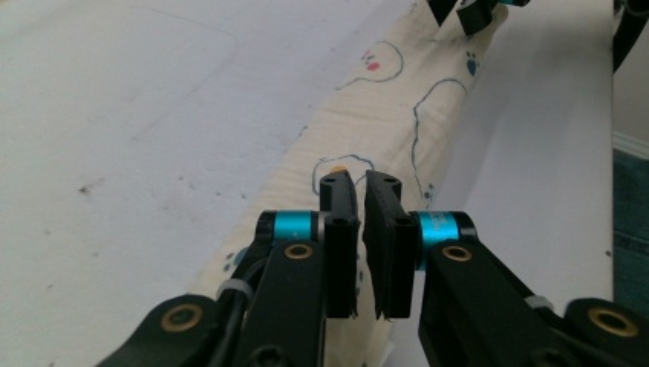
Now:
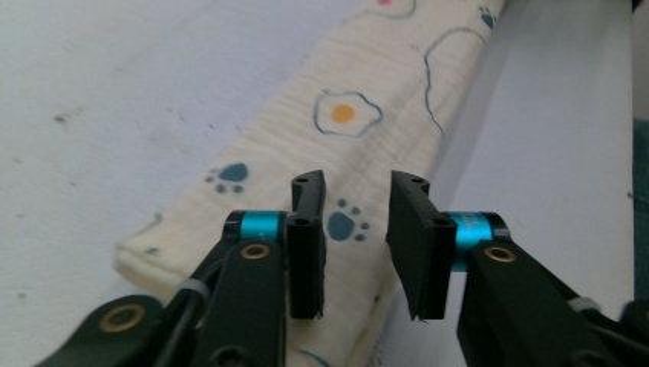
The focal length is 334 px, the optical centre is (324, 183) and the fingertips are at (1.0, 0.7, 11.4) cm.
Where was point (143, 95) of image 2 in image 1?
[156, 164]
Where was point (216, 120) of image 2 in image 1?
[223, 187]
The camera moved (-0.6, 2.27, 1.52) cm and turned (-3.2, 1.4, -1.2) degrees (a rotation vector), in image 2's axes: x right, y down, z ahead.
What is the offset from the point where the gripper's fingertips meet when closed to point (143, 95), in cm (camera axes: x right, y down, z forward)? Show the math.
Match in image 1: (156, 164)
Lens distortion: small
With the camera's turn undone = (156, 164) rotated by (3.2, -1.4, 1.2) degrees = (145, 141)
Disparity in y = 141 − 95 = 46 px
Pixels from centre = 141 − 183 = -42 px
Depth = (focal length × move down − pixels from centre × move ahead) / disparity = (334 × 2.27 − (-42) × 1.52) / 46 = (758.18 − (-63.84)) / 46 = 822.02 / 46 = 17.9 cm
Right of the camera = (x − centre x) × depth / focal length = (143 − 324) × 17.9 / 334 = -9.7 cm
Down from the camera = (y − centre y) × depth / focal length = (95 − 183) × 17.9 / 334 = -4.7 cm
From the fingertips = (right, down, depth) − fingertips = (-9.7, -4.7, 17.9) − (1.0, 0.7, 11.4) = (-10.7, -5.4, 6.5) cm
Between the fingers? no
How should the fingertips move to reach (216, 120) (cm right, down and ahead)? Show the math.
Match in image 1: (223, 187)
Lens distortion: small
With the camera's turn undone = (223, 187) rotated by (3.2, -1.4, 1.2) degrees = (214, 166)
Disparity in y = 166 − 120 = 46 px
Pixels from centre = 166 − 183 = -17 px
Depth = (focal length × move down − pixels from centre × move ahead) / disparity = (334 × 2.27 − (-17) × 1.52) / 46 = (758.18 − (-25.84)) / 46 = 784.02 / 46 = 17.0 cm
Right of the camera = (x − centre x) × depth / focal length = (216 − 324) × 17.0 / 334 = -5.5 cm
Down from the camera = (y − centre y) × depth / focal length = (120 − 183) × 17.0 / 334 = -3.2 cm
From the fingertips = (right, down, depth) − fingertips = (-5.5, -3.2, 17.0) − (1.0, 0.7, 11.4) = (-6.5, -3.9, 5.6) cm
Between the fingers? no
